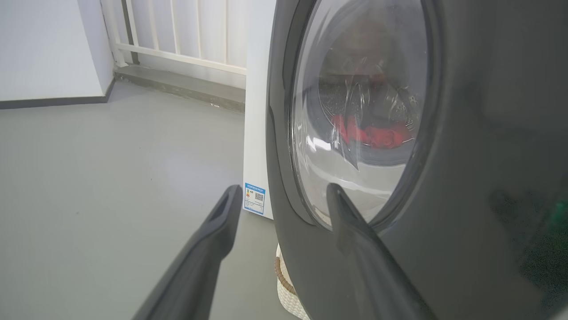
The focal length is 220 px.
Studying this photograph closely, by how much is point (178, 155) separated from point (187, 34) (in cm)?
80.9

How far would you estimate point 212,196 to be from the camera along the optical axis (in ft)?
2.61

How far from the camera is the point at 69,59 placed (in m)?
1.17

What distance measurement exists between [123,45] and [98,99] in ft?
1.32

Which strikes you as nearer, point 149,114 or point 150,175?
point 150,175

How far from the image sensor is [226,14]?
3.695ft

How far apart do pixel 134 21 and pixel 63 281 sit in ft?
5.05

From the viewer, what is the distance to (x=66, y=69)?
1.18m

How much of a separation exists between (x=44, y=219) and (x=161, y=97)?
1058mm

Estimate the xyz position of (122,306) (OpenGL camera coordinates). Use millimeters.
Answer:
(-365, -309, -473)

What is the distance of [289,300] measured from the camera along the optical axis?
0.46 metres

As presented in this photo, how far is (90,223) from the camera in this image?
638 mm

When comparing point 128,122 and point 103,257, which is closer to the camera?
point 103,257

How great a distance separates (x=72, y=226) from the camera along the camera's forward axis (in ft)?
2.04

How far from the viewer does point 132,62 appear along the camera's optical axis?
1482mm

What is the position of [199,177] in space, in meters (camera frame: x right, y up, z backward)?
(-0.340, -0.026, -0.870)

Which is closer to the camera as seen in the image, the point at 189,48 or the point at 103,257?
the point at 103,257
